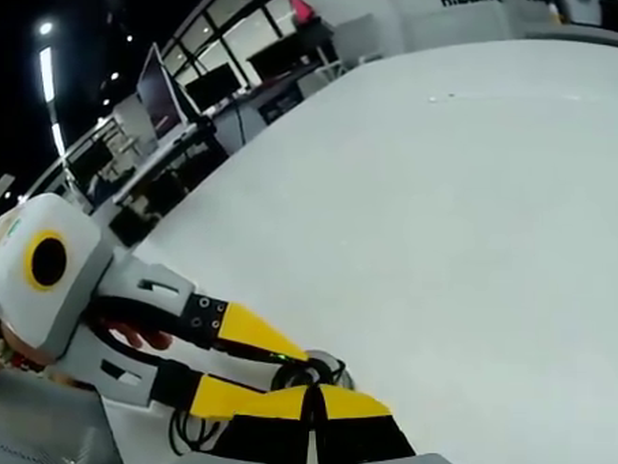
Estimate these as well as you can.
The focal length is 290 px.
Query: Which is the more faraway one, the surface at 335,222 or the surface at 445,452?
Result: The surface at 335,222.
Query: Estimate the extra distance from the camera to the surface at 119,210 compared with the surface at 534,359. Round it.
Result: ~2.98 m.
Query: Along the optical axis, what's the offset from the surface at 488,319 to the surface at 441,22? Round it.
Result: ~0.65 m.
